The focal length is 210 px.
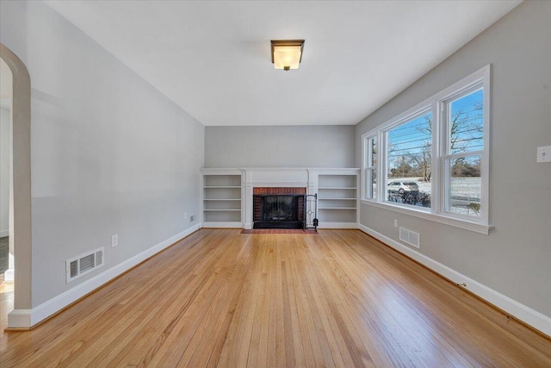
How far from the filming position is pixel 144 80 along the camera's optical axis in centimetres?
289

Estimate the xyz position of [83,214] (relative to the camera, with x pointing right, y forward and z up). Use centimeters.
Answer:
(-181, 202, -29)

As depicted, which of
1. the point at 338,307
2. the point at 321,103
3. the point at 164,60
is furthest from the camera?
the point at 321,103

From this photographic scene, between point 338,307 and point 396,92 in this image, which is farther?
point 396,92

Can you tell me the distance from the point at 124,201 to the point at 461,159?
3.88 meters

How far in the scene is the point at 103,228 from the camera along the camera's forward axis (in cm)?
225

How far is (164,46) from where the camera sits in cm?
216

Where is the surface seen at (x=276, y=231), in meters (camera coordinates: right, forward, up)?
(0.03, 4.75, -1.05)

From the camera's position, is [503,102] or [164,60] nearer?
[503,102]

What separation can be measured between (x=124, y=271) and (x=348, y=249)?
313 cm

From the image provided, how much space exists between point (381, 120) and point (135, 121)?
3.97 meters

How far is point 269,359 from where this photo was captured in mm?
1307

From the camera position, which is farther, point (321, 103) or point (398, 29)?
point (321, 103)

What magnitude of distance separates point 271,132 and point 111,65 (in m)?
3.36

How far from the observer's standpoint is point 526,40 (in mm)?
1642

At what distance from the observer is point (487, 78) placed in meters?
1.94

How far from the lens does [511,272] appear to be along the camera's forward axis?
1741 millimetres

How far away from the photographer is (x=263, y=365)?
1263mm

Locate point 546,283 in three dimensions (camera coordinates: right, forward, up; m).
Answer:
(1.93, 1.52, -0.71)

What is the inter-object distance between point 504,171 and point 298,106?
2907 mm

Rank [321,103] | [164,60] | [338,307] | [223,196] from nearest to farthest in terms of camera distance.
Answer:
[338,307] < [164,60] < [321,103] < [223,196]

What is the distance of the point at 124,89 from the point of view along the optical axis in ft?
8.34

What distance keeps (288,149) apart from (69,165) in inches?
159
